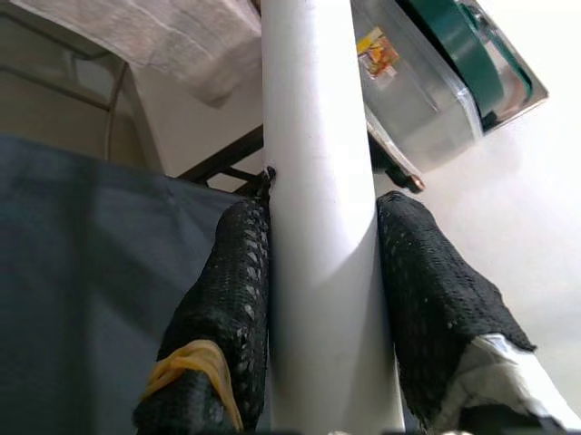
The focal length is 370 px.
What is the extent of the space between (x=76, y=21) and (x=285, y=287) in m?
0.652

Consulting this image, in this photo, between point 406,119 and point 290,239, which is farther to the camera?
point 406,119

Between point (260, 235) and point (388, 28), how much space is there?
1.967 feet

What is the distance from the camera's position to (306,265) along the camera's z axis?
0.078m

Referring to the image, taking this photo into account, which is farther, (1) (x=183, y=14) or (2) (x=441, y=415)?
(1) (x=183, y=14)

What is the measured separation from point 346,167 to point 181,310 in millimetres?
49

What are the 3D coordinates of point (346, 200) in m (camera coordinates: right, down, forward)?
(0.012, -0.002, 0.083)

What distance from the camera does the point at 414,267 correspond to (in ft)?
0.217

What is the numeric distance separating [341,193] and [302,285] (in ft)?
0.075

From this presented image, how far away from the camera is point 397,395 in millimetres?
74

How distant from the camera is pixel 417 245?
68 mm

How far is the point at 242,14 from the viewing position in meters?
0.653

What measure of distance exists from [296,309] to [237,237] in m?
0.019

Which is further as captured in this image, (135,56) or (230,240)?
(135,56)

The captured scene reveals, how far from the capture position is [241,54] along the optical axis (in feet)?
2.359

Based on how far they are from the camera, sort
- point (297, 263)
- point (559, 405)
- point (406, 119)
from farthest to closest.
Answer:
point (406, 119) > point (297, 263) > point (559, 405)

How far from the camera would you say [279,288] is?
0.263ft

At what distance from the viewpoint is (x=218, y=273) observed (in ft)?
0.211

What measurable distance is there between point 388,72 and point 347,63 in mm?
529

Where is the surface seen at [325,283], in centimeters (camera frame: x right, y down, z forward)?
(0.7, 1.5, 7.6)

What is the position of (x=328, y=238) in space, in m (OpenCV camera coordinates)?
(0.008, 0.006, 0.079)

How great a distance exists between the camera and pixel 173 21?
1.978 ft

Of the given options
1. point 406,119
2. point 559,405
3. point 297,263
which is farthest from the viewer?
point 406,119
